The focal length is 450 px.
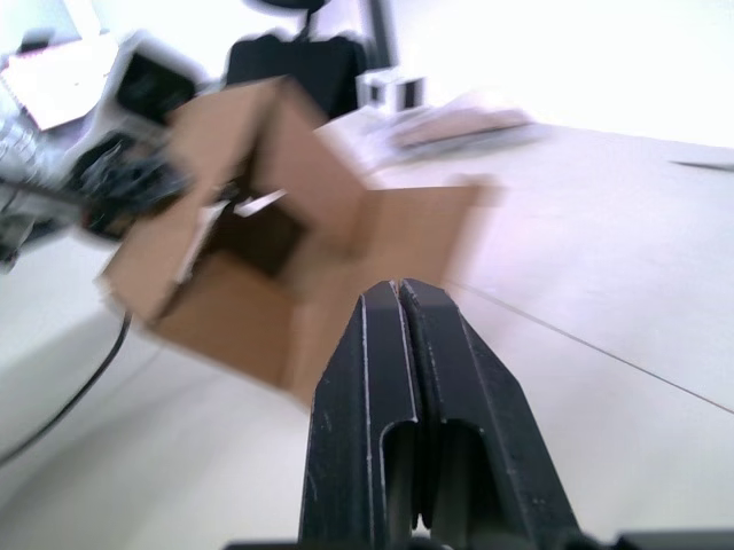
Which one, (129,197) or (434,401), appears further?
(129,197)

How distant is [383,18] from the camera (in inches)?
43.95

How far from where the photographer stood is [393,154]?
2.096 feet

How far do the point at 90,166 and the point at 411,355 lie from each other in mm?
226

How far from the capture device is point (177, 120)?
23.5 cm

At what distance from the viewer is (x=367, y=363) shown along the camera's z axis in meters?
0.07

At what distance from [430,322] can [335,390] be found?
19 millimetres

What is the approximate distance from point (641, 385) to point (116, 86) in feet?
1.14

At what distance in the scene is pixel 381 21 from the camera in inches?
44.16

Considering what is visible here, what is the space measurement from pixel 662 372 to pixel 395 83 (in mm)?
665

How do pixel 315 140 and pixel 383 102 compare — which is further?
pixel 383 102

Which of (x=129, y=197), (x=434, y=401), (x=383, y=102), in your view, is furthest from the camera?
(x=383, y=102)

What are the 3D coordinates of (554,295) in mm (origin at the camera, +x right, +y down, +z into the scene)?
(153, 17, 367)

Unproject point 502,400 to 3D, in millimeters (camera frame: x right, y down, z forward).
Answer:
(19, 18, 64)

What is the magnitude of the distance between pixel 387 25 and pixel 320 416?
123.7cm

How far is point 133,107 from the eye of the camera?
0.772ft

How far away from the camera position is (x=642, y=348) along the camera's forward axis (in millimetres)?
305

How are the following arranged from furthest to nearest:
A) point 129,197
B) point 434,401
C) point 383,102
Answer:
point 383,102, point 129,197, point 434,401

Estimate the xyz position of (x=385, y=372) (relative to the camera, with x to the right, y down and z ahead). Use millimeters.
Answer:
(3, 14, 65)

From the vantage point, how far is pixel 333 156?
0.21 m

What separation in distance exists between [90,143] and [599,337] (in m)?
0.34

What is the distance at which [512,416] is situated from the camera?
6.2 cm
